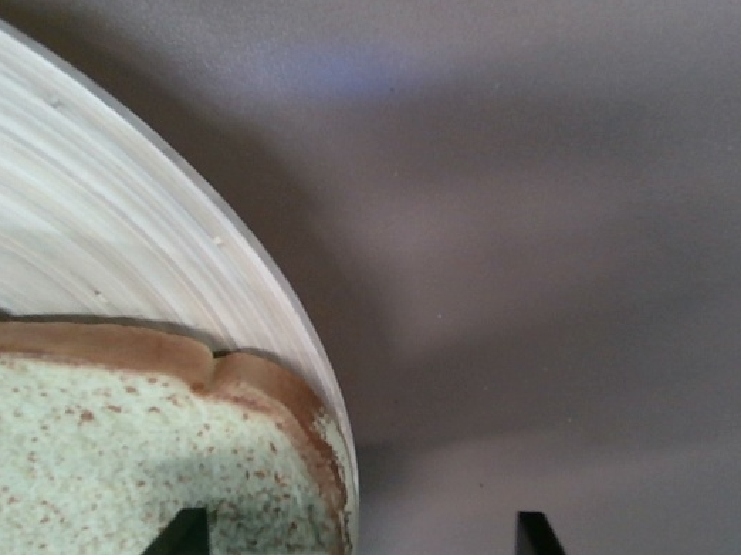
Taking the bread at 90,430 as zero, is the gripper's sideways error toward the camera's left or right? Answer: Right.
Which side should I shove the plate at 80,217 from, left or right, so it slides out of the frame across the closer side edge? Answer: Right.
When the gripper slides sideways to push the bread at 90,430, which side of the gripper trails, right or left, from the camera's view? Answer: Right.
